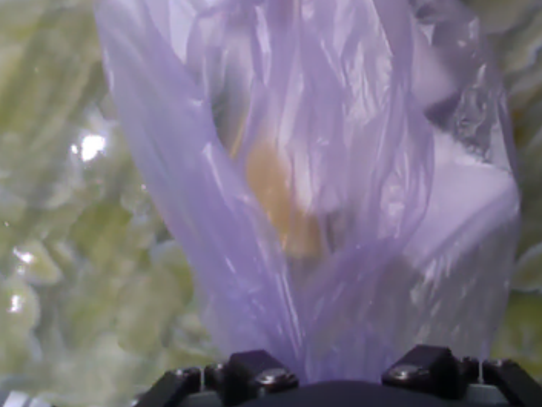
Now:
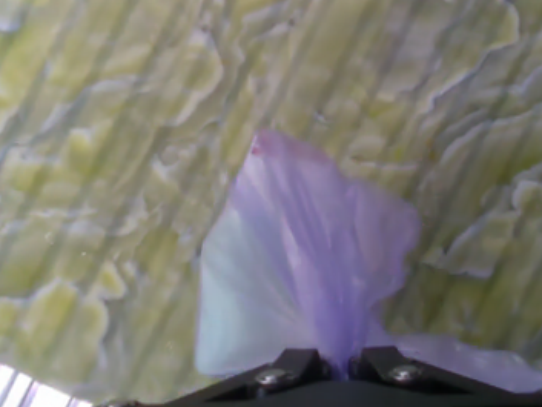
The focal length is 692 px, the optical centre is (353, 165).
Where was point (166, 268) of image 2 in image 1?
[115, 253]
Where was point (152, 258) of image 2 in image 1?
[95, 240]
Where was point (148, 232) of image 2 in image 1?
[87, 207]
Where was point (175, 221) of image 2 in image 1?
[127, 196]
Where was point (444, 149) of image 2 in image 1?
[538, 127]
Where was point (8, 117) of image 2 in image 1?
out of view
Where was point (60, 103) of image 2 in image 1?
out of view
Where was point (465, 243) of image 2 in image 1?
out of view
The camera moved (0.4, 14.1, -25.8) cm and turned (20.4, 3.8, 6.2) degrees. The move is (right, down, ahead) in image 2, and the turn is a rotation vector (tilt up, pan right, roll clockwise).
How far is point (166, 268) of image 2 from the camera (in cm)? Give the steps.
Match in image 1: (115, 253)
Lens distortion: small
Corrected for the turn = (115, 253) rotated by (-20.4, -3.8, -6.2) degrees = (55, 568)
Disparity in y = 568 - 268 = 300 px
Pixels from centre = 568 - 165 = 403 px
Depth = (focal length × move down - pixels from centre × move ahead) / disparity = (692 × 14.1 - 403 × (-25.8)) / 300 = (9757.2 - (-10397.4)) / 300 = 20154.6 / 300 = 67.2 cm
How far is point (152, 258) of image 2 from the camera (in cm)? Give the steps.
Match in image 1: (95, 240)
Lens distortion: small
Corrected for the turn = (95, 240) rotated by (-20.4, -3.8, -6.2) degrees = (31, 554)
Disparity in y = 554 - 258 = 296 px
Pixels from centre = 554 - 165 = 389 px
Depth = (focal length × move down - pixels from centre × move ahead) / disparity = (692 × 14.1 - 389 × (-25.8)) / 296 = (9757.2 - (-10036.2)) / 296 = 19793.4 / 296 = 66.9 cm
